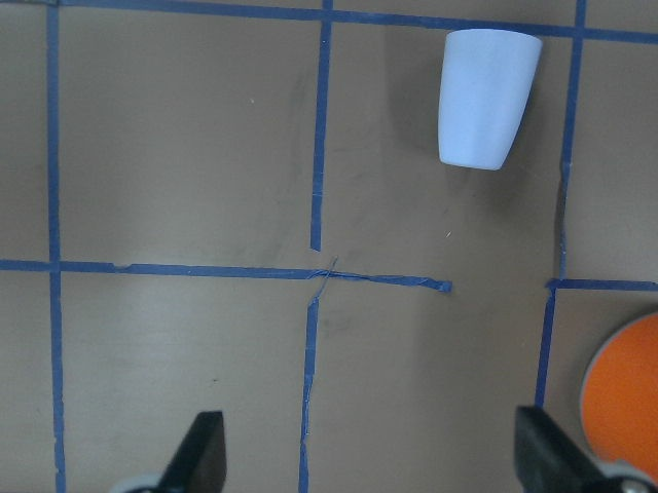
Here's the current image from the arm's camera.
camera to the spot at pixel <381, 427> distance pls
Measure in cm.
48.7 centimetres
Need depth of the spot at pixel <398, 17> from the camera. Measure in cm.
43.3 centimetres
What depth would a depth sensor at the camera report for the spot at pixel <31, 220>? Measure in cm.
44.1 centimetres
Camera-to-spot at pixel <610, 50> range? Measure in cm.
44.7 centimetres
